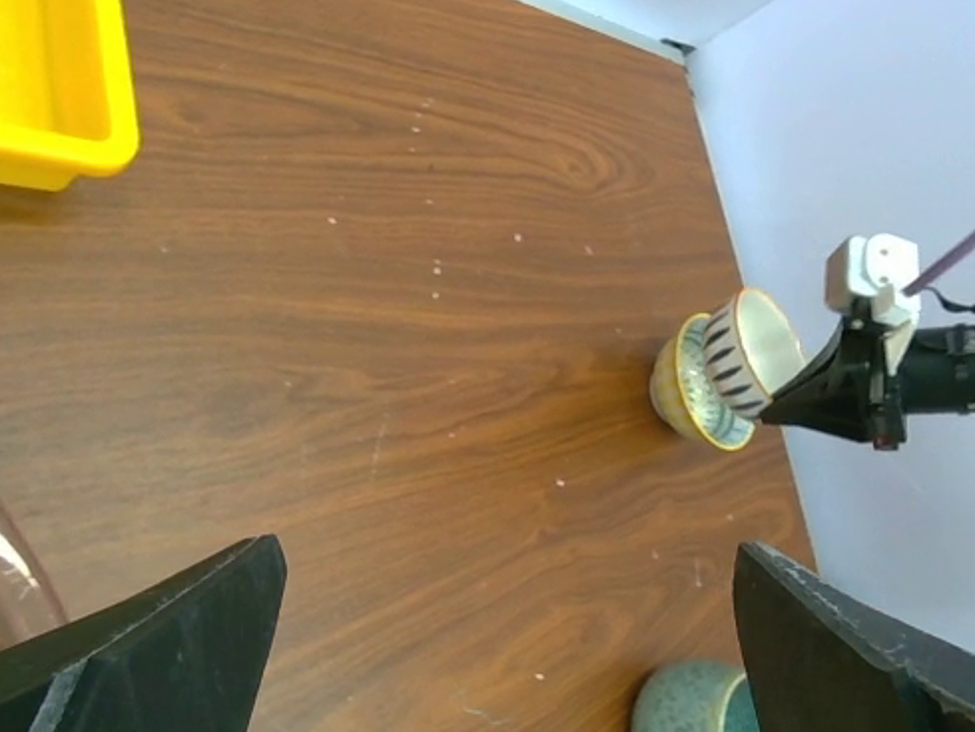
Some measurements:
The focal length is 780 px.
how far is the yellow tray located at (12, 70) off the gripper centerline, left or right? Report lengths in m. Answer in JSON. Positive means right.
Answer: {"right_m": -0.247}
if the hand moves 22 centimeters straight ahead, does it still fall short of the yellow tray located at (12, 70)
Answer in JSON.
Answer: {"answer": true}
